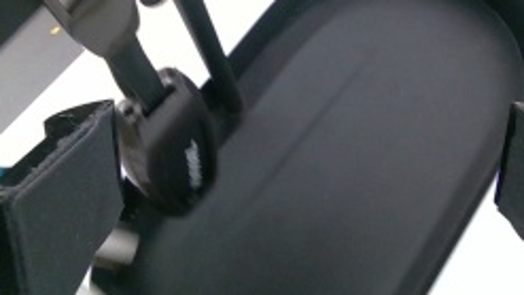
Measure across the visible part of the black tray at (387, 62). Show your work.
Physical size: about 13.2 cm
Opposite edges: (242, 121), (448, 249)
Size in pixels = sqrt((448 - 242)^2 + (249 - 121)^2) = 243 px
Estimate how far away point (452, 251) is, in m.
0.23
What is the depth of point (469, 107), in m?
0.26
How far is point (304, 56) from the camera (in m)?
0.29
